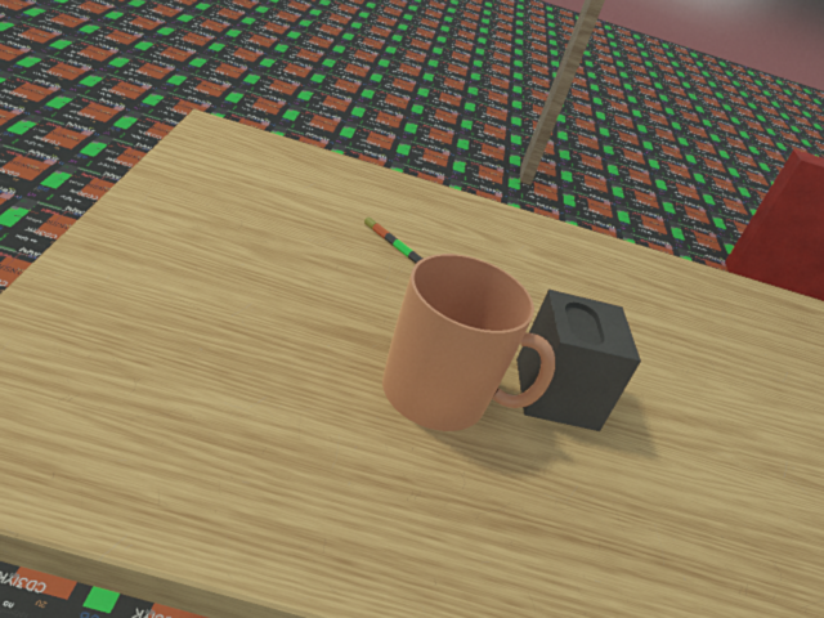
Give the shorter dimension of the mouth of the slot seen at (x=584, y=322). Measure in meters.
0.03 m
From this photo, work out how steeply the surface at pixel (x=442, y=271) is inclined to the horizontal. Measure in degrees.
90 deg
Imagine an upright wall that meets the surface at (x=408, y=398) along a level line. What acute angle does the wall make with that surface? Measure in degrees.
3 deg
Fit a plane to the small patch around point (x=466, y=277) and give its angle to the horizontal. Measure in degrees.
89 deg
